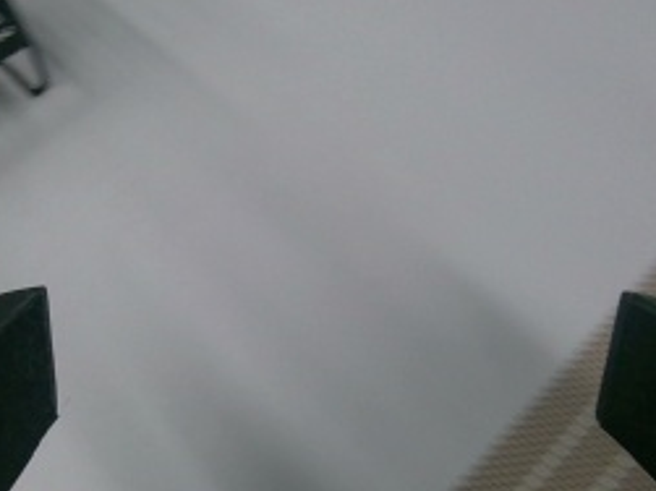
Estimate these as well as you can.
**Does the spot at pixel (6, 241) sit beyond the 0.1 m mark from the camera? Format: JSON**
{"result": true}

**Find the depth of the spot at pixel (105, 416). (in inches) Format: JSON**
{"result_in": 6.3}

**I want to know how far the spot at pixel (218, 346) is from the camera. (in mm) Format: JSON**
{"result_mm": 171}

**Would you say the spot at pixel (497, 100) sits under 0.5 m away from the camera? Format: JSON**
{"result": true}

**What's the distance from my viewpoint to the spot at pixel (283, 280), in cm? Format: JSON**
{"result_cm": 18.2}

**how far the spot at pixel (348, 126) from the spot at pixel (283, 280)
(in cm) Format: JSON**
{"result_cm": 6.7}

